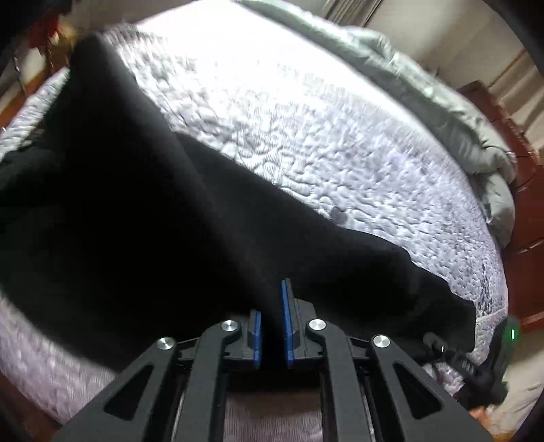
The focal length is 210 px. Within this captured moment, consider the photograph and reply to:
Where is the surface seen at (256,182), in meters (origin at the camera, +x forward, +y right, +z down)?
(0.186, -0.014, -0.044)

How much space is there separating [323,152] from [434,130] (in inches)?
30.43

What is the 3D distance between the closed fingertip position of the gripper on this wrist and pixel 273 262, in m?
0.036

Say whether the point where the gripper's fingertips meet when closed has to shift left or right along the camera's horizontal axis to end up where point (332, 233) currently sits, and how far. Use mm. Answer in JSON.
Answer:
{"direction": "right", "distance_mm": 58}

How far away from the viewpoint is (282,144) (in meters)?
0.255

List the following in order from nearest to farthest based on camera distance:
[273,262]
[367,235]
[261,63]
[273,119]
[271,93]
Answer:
[273,262]
[367,235]
[273,119]
[271,93]
[261,63]

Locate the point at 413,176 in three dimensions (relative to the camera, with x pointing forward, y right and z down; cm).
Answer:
(35.8, 30.2, -11.5)

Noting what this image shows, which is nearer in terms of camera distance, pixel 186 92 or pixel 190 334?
pixel 190 334

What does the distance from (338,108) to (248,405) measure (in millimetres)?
487

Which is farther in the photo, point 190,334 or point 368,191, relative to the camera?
point 368,191

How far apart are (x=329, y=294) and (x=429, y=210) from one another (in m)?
0.324

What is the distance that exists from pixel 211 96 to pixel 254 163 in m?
0.137

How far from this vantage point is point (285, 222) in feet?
0.594

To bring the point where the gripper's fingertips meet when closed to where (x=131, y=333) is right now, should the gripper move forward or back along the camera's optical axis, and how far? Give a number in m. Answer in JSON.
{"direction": "back", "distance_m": 0.027}

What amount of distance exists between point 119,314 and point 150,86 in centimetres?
30.9

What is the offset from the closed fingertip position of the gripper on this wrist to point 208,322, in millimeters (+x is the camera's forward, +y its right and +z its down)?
(-7, -41, 25)

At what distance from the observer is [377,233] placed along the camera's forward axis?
252 mm

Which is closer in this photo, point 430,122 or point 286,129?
point 286,129

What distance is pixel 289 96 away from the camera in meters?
0.321

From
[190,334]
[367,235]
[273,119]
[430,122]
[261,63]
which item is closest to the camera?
[190,334]

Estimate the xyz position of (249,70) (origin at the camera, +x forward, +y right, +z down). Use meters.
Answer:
(0.329, -0.045, -0.327)

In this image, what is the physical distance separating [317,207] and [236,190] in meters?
0.100

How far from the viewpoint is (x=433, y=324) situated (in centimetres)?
21.8

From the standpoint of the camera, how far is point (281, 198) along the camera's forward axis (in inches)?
7.45

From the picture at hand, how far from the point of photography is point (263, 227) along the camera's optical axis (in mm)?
172

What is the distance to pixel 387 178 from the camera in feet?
1.010

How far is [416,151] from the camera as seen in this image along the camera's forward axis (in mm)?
446
